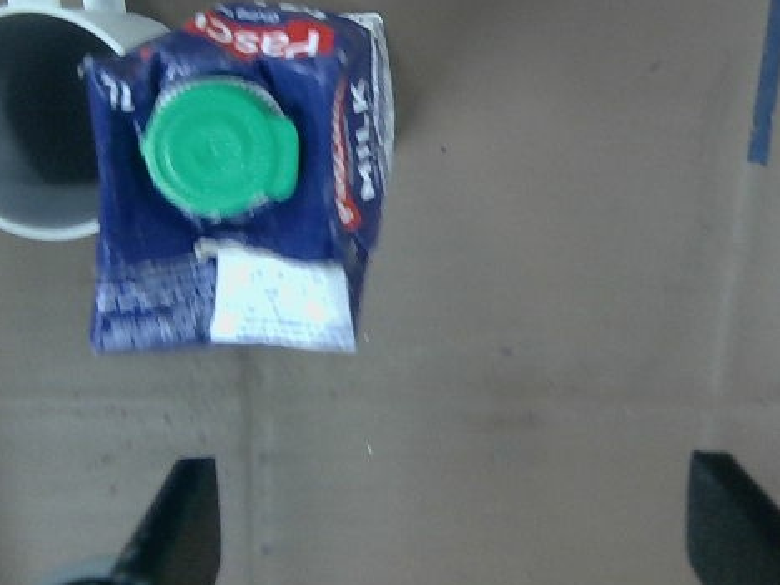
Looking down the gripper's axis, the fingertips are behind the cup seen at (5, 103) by 0.158 meters.
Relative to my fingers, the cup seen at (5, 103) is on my left.
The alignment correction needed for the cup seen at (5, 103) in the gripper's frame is 0.169 meters to the left and 0.080 meters up.
